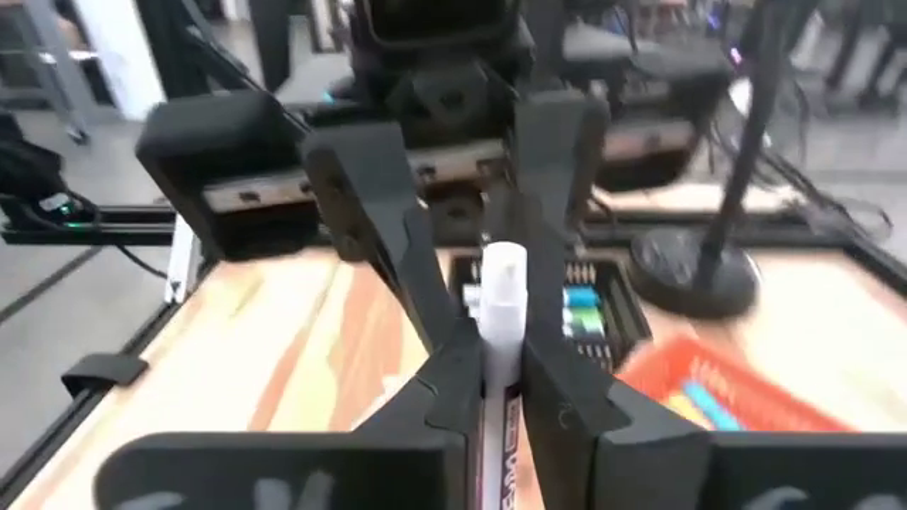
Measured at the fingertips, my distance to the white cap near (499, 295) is 0.8 in.
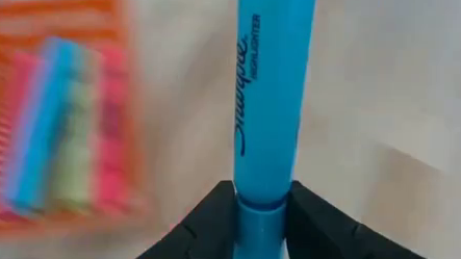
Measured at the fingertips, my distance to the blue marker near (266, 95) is 1.7 in.
